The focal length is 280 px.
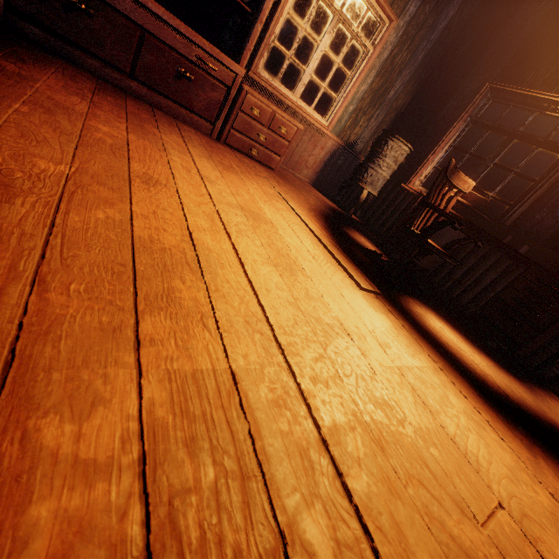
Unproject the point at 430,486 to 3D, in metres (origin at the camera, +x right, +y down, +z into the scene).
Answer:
(0.48, 0.66, 0.89)

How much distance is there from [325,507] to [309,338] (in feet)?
1.93

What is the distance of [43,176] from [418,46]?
5443 millimetres

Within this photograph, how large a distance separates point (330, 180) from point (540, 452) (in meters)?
4.64

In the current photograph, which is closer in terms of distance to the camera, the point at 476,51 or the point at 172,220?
the point at 172,220

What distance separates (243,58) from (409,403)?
363 cm

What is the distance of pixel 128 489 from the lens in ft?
1.60

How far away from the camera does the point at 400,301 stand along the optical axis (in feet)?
7.69

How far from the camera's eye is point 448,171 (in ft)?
8.70

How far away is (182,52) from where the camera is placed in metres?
2.82

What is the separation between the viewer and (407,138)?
471cm

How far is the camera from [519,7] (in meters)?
3.76

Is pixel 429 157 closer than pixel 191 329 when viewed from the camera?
No

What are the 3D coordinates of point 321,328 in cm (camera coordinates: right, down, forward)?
(19, 23, 128)

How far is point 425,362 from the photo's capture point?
1.64 metres

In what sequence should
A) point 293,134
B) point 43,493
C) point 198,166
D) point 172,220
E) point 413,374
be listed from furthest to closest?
point 293,134, point 198,166, point 413,374, point 172,220, point 43,493

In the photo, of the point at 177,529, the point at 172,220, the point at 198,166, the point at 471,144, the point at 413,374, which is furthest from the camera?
the point at 471,144

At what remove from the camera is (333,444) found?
0.81 metres

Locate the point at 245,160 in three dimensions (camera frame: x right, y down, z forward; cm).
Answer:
(-42, -149, 349)

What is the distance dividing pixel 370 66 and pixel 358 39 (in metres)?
0.43

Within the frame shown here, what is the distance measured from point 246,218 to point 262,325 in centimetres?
101

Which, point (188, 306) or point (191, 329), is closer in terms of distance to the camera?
point (191, 329)

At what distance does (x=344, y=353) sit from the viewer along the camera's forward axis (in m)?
1.23
